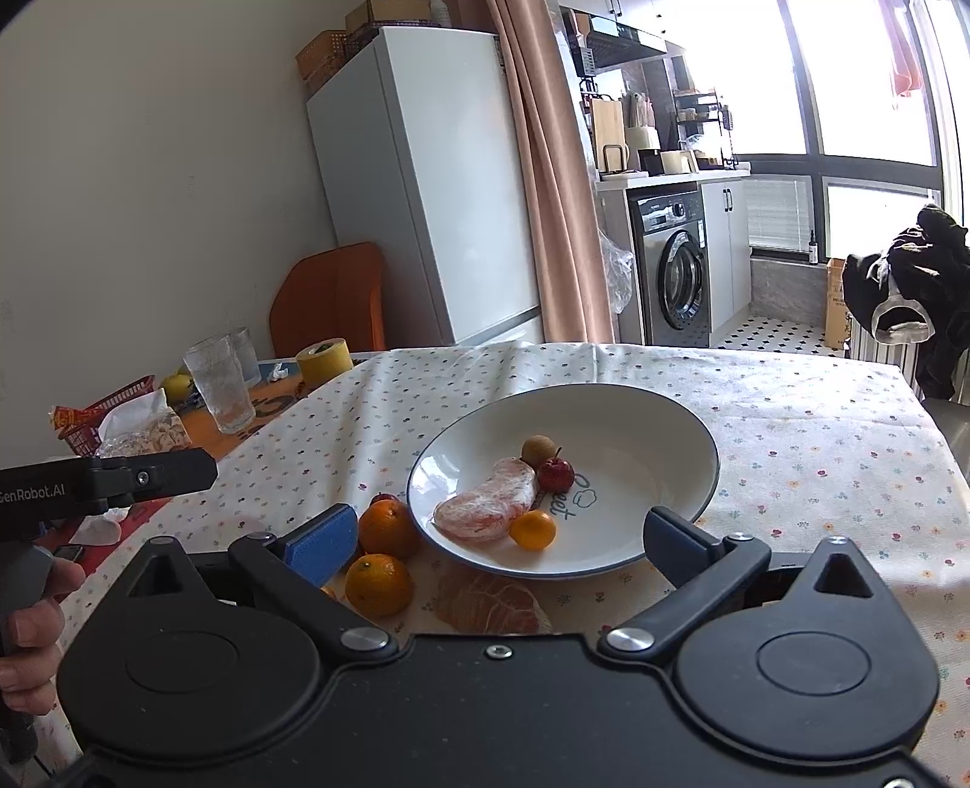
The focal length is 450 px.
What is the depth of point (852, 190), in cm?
172.3
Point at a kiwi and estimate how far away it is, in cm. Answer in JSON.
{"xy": [537, 450], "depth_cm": 32.8}
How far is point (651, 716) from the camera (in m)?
0.04
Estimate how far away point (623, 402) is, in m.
0.35
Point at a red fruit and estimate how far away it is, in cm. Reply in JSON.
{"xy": [553, 474], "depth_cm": 30.5}
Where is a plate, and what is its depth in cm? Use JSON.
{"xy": [638, 453], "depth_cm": 32.0}
